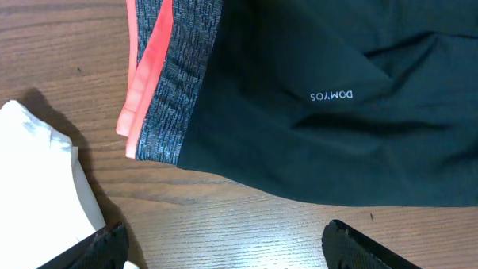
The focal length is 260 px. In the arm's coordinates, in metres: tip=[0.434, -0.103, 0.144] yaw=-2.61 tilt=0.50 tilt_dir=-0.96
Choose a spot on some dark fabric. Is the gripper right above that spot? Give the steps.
Dark fabric: pixel (334, 118)
Going straight down, the gripper lands at: (231, 184)
Offset right in the image ≈ 0.094 m
Offset up in the image ≈ 0.063 m
Image right, in the arm's axes = (cos(yaw), sin(yaw)) = (cos(-2.61), sin(-2.61)) = (-0.862, -0.507)
Image up, in the arm's axes = (-sin(yaw), cos(yaw)) = (0.507, -0.862)
Move = offset right · image right + offset up · image up = 0.094 · (-0.862, -0.507) + 0.063 · (0.507, -0.862) = (-0.049, -0.102) m
Goal = tip + move = (0.434, -0.103) + (-0.049, -0.102) = (0.385, -0.205) m
Length of the move = √((-0.049)² + (-0.102)²) = 0.113 m
Lined up (within 0.02 m)? 0.113 ≥ 0.02, so no
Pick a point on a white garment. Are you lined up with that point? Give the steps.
White garment: pixel (36, 214)
Going straight down, the gripper lands at: (231, 184)
Offset right in the image ≈ -0.165 m
Offset up in the image ≈ -0.024 m
Image right, in the arm's axes = (cos(yaw), sin(yaw)) = (cos(-2.61), sin(-2.61)) = (-0.862, -0.507)
Image up, in the arm's axes = (-sin(yaw), cos(yaw)) = (0.507, -0.862)
Move = offset right · image right + offset up · image up = -0.165 · (-0.862, -0.507) + (-0.024) · (0.507, -0.862) = (0.130, 0.104) m
Goal = tip + move = (0.434, -0.103) + (0.130, 0.104) = (0.564, 0.001) m
Length of the move = √(0.130² + 0.104²) = 0.166 m
Lined up (within 0.02 m)? 0.166 ≥ 0.02, so no
